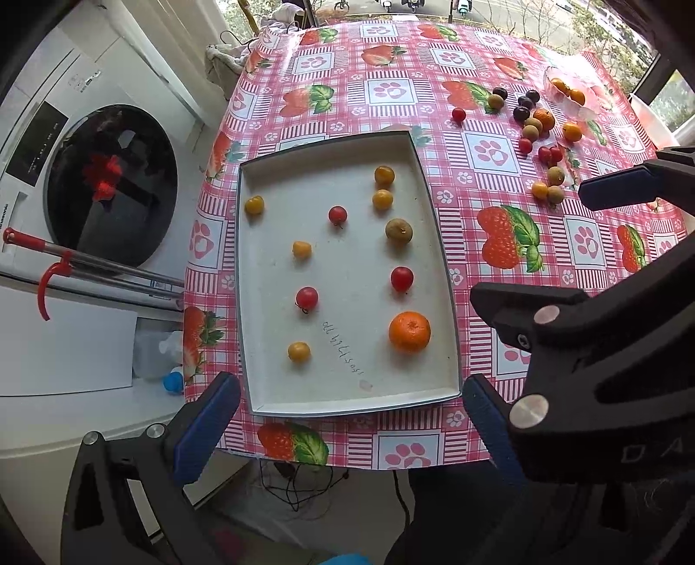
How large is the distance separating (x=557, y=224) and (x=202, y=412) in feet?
1.27

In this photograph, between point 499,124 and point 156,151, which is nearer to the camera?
point 499,124

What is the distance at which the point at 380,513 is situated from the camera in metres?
0.69

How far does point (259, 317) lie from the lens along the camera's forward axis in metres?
0.28

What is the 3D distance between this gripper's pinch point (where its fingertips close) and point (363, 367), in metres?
0.14

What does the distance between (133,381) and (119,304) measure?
0.817 feet

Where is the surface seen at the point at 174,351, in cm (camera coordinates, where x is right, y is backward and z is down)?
(-59.4, -75.5, 18.5)

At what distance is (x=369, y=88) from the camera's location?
320 mm

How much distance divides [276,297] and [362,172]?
17.7 centimetres

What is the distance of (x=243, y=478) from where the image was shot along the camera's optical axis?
2.498ft

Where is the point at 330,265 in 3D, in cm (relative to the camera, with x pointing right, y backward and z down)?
(-2.1, -28.2, -3.3)

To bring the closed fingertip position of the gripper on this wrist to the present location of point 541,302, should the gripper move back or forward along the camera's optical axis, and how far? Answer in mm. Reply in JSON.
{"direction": "back", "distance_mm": 71}

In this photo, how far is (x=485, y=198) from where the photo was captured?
0.903ft

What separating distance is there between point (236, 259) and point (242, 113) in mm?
257

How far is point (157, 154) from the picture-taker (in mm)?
627

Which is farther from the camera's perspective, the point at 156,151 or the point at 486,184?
the point at 156,151

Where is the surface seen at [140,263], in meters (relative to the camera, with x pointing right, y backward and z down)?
(-0.608, -0.601, -0.096)

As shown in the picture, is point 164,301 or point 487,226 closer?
point 487,226

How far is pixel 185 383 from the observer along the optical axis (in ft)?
0.81

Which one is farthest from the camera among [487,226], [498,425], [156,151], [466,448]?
[156,151]

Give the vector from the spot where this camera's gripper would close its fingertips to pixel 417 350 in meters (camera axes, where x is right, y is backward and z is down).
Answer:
(0.061, -0.103, 0.014)

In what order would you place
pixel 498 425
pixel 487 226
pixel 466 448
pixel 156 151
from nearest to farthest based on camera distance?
pixel 498 425
pixel 466 448
pixel 487 226
pixel 156 151

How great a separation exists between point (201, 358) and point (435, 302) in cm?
26.7

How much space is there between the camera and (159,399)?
653 millimetres

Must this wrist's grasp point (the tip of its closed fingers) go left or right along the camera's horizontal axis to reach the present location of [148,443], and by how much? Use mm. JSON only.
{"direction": "left", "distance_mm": 64}

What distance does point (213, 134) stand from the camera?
1.05 meters

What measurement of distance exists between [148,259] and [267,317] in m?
0.64
